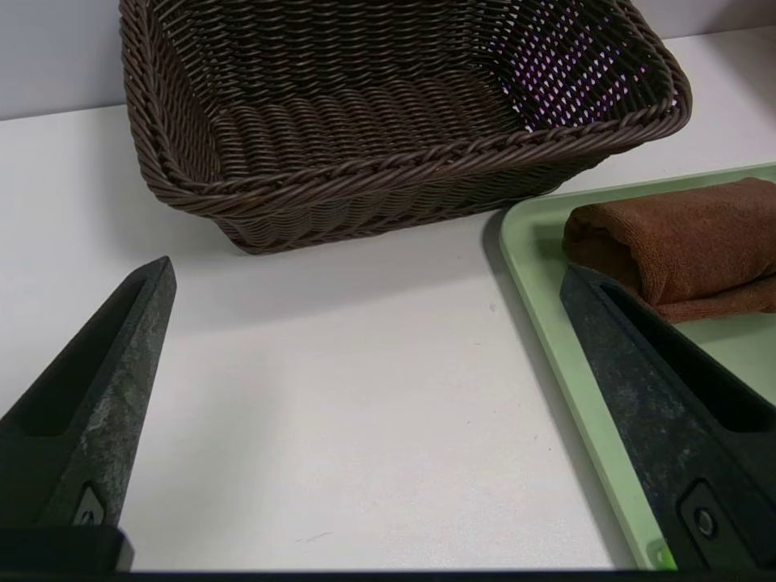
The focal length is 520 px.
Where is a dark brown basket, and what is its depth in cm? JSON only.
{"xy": [343, 118], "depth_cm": 38.9}
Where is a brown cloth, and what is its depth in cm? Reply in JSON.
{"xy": [720, 249], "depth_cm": 27.4}
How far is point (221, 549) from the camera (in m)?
0.253
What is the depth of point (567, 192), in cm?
34.9
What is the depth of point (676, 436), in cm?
8.0
